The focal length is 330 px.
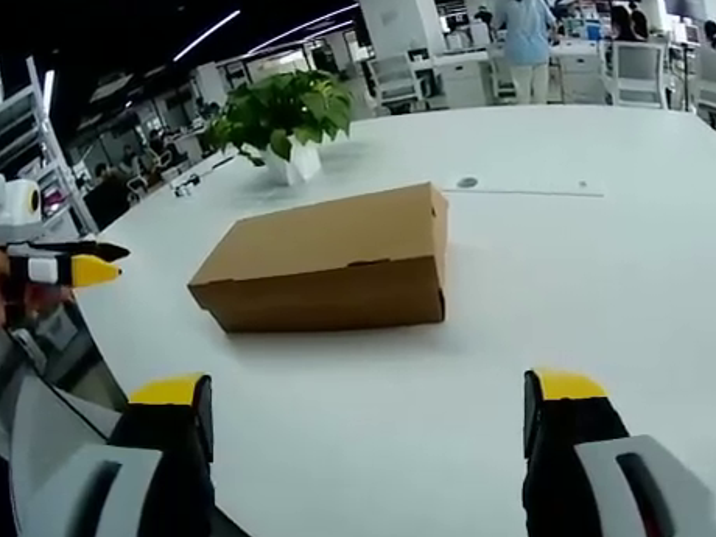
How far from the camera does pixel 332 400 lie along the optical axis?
0.980ft

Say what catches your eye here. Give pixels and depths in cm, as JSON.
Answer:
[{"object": "plant", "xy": [280, 114], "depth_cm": 67.6}, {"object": "shoe box", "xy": [326, 259], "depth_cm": 32.3}]

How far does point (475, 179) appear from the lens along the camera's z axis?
556 mm

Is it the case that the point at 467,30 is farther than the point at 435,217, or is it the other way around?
the point at 467,30

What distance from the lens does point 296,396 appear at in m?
0.31

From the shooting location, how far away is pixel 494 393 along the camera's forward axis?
25.2 cm

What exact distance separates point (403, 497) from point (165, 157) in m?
6.50

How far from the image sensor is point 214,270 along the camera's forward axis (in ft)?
1.24

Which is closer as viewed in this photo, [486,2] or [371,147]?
[371,147]

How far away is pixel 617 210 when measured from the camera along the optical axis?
364mm

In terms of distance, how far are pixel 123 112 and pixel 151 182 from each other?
6.080ft

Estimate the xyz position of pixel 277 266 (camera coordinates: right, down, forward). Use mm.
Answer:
(-84, -1, 337)

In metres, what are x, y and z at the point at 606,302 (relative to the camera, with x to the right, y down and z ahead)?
(0.257, 0.043, 0.270)

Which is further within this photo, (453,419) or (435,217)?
(435,217)

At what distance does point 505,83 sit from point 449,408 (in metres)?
3.13

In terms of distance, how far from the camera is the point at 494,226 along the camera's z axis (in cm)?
43.3

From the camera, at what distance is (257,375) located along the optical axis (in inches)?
13.74

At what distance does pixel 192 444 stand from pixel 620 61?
259.8 cm
